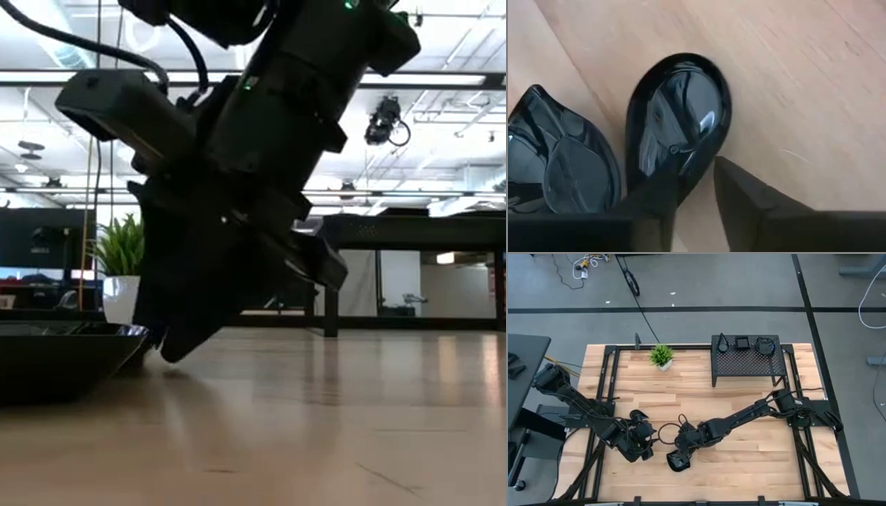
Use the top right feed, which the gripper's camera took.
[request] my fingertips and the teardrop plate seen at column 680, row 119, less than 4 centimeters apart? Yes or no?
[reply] Yes
